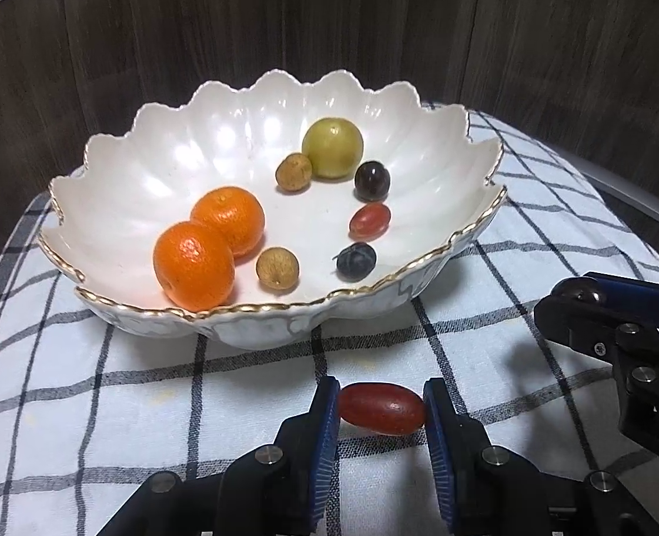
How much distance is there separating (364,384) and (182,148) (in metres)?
0.25

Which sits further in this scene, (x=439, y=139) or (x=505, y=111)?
(x=505, y=111)

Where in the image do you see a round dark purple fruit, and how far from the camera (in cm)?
(586, 293), 11.8 cm

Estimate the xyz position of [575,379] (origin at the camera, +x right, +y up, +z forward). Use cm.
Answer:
(12.6, -5.7, 14.9)

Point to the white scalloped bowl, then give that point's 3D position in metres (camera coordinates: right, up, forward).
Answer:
(180, 155), at (-0.126, 0.094, 0.275)

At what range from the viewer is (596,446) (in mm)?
120

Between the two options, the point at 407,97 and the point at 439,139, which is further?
the point at 407,97

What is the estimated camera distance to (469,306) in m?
0.19

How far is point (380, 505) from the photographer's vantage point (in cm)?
11.7

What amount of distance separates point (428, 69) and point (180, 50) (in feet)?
1.34

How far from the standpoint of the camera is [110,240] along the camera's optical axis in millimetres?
198

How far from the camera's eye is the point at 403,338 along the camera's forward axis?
17.7 cm

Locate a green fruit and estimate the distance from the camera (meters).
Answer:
[331,149], 0.251 meters

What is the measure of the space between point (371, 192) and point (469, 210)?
3.20 inches

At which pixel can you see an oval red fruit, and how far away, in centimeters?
(381,409), 10.7 centimeters

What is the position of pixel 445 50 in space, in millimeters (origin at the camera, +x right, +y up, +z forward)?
(172, 355, 484)

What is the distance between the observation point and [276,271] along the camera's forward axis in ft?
0.59

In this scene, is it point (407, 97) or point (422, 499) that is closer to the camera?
point (422, 499)

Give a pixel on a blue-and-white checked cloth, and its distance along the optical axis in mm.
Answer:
(92,426), 138 mm

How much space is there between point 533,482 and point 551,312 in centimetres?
9.0

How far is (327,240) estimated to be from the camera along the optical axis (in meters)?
0.22

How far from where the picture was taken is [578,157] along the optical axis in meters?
0.45
